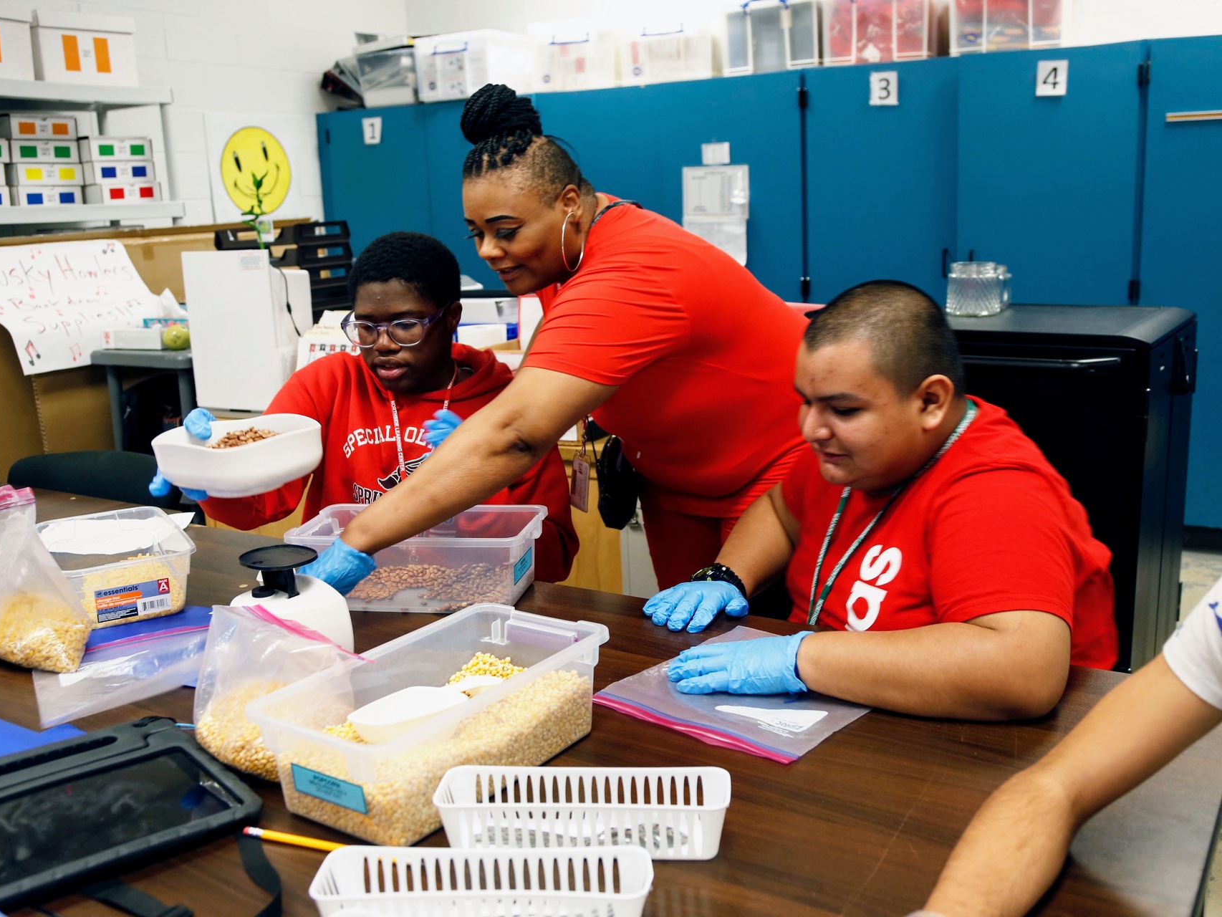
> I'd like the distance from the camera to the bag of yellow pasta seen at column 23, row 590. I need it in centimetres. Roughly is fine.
approx. 179 cm
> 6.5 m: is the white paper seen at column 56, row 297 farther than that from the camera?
nope
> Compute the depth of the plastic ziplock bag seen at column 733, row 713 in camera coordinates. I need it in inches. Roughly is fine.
approx. 61 in
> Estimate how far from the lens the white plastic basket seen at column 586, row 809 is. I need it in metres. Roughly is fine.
approx. 1.30 m
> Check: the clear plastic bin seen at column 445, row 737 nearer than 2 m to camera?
yep
